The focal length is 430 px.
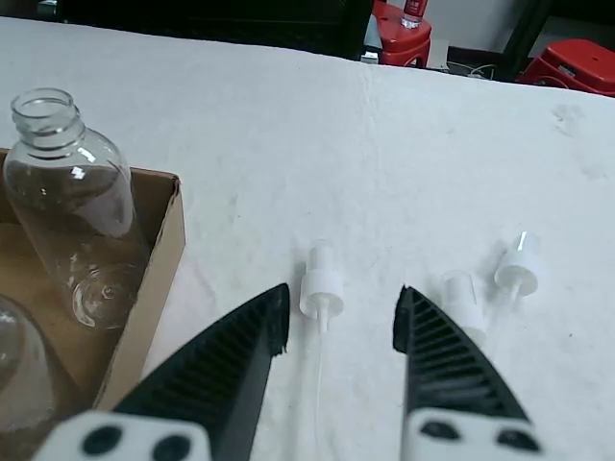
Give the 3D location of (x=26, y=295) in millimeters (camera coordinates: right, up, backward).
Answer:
(-163, -36, -244)

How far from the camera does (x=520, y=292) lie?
284 mm

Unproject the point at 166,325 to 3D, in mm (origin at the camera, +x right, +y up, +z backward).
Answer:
(-83, -53, -242)

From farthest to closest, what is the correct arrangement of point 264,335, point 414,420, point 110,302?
point 110,302, point 264,335, point 414,420

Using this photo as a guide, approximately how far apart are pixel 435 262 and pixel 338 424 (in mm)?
129

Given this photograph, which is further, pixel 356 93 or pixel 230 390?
pixel 356 93

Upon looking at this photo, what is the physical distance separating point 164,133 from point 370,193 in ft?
0.55

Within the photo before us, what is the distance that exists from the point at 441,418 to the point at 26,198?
161 mm

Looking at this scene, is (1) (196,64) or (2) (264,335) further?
(1) (196,64)

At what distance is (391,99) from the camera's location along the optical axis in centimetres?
42.5

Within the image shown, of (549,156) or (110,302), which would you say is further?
(549,156)

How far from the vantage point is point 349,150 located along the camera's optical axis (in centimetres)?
36.2

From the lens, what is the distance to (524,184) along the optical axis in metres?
0.37

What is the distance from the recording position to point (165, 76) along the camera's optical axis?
392 millimetres

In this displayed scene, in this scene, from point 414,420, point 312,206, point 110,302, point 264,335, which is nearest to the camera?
point 414,420

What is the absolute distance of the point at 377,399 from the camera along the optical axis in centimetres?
22.9

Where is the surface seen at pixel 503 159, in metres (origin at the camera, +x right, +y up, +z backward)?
(0.166, 0.063, -0.387)

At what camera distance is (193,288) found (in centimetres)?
25.8

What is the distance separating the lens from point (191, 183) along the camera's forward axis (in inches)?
12.33

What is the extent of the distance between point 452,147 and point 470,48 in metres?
2.17

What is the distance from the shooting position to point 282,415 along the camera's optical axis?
21.7cm

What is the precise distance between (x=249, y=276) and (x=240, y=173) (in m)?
0.09

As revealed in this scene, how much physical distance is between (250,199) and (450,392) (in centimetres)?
24.1
